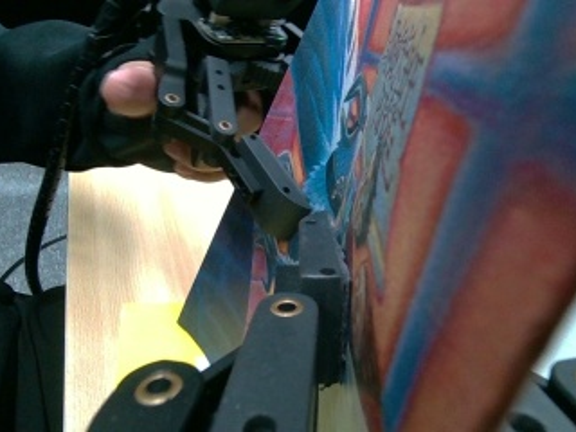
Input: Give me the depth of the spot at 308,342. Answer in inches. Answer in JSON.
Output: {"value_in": 2.5}
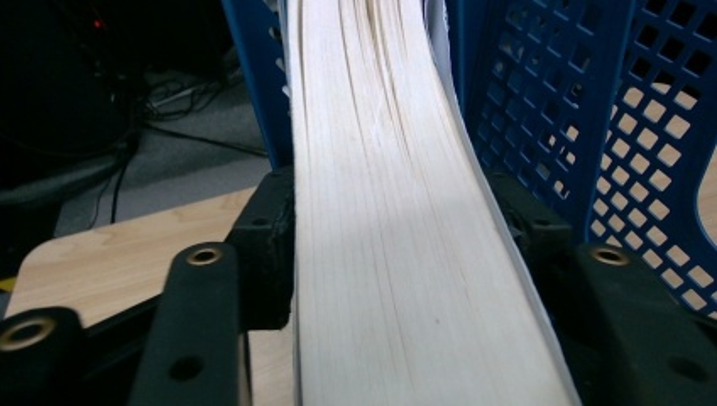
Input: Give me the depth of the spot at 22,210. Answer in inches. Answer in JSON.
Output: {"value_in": 49.6}
